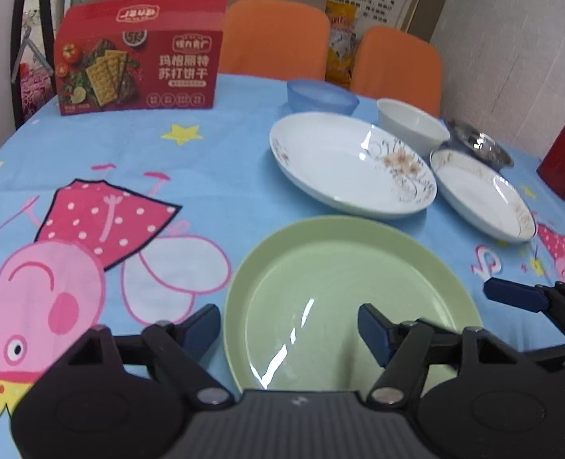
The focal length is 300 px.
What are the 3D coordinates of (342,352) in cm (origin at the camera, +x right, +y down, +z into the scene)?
(3.4, 7.1, 15.9)

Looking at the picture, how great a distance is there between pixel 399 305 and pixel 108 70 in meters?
0.403

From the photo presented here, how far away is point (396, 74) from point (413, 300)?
95.3cm

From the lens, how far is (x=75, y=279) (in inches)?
6.46

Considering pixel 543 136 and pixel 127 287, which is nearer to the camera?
pixel 127 287

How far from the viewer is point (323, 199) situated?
23.6cm

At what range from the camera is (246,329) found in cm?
15.9

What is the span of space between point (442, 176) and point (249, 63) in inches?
28.09

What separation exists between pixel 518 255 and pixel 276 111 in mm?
370

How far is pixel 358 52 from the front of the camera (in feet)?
2.800

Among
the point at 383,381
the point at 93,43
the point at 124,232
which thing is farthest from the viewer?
the point at 93,43

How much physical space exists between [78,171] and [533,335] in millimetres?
470

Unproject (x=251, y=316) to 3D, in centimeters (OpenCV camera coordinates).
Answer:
(-1.8, 5.0, 16.7)

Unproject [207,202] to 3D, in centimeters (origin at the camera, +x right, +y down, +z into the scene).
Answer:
(-6.2, -2.2, 23.8)

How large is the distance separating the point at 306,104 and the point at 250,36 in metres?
0.625

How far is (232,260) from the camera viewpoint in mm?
203

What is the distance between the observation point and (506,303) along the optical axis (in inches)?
6.71

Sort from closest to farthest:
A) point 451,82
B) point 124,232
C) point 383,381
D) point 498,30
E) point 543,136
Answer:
point 383,381 < point 124,232 < point 543,136 < point 498,30 < point 451,82

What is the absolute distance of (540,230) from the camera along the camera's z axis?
0.335 m

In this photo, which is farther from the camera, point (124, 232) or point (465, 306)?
point (124, 232)

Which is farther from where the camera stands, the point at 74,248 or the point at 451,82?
the point at 451,82

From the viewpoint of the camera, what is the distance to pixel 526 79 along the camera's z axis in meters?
0.632

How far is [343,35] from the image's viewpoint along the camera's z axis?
108.1cm
